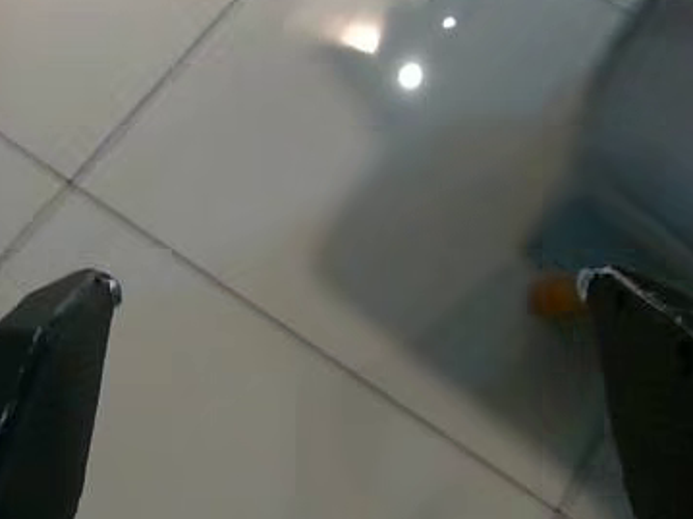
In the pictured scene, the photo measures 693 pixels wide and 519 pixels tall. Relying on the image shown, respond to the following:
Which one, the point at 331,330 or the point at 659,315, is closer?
the point at 659,315

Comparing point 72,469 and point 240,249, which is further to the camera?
point 240,249

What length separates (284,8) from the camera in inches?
38.05

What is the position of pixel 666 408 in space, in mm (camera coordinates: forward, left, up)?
(90, -36, -16)

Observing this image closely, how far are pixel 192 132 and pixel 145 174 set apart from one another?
0.074 meters

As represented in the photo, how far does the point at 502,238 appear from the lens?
895 millimetres

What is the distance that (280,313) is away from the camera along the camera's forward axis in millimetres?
835

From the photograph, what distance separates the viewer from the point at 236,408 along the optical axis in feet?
2.629

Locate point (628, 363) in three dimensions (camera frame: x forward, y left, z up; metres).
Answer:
(0.101, -0.035, -0.013)

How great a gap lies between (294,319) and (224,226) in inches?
5.05

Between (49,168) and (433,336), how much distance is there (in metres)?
0.461

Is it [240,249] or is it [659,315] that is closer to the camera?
[659,315]

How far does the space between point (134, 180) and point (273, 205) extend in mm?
158

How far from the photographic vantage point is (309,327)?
2.739 feet

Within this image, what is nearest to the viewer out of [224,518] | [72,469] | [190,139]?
[72,469]

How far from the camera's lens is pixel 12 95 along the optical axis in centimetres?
88.0

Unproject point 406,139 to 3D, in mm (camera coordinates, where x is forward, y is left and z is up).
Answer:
(920, -72, 140)

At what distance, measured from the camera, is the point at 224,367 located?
812 millimetres

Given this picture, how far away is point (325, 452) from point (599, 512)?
283 mm

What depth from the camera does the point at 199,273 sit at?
0.838 meters

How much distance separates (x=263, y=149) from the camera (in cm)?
89.4

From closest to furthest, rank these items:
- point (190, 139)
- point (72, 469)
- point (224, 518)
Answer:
point (72, 469)
point (224, 518)
point (190, 139)

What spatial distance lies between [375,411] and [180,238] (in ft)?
0.909
